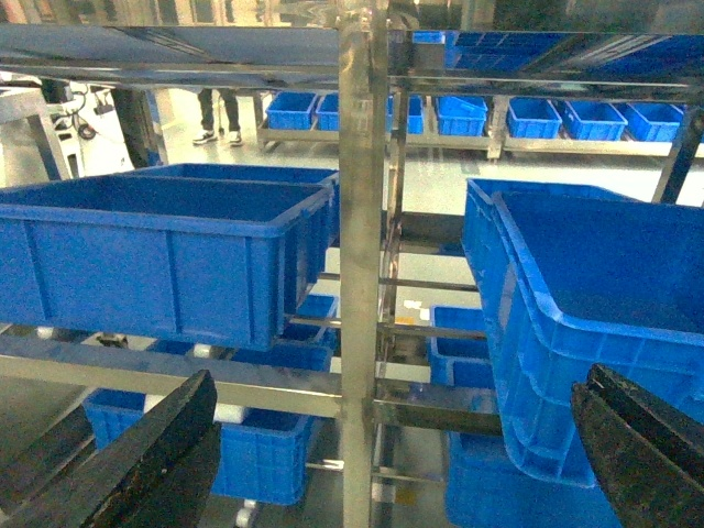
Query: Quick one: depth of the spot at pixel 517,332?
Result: Roughly 0.443 m
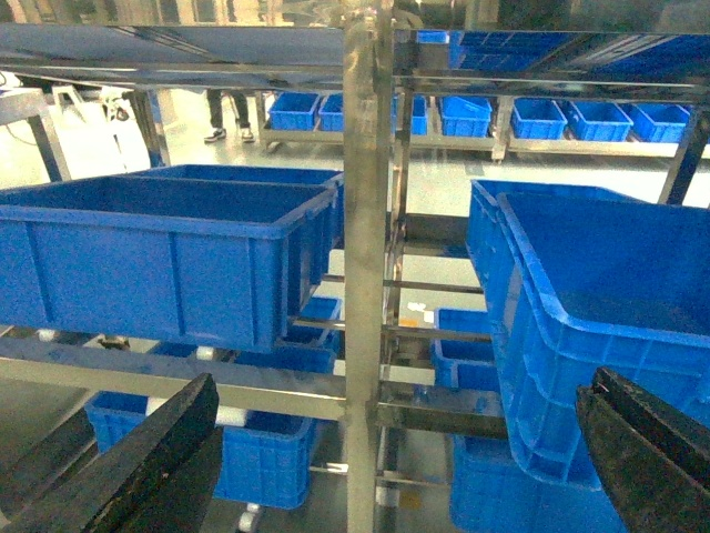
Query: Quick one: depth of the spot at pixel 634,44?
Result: Roughly 0.392 m
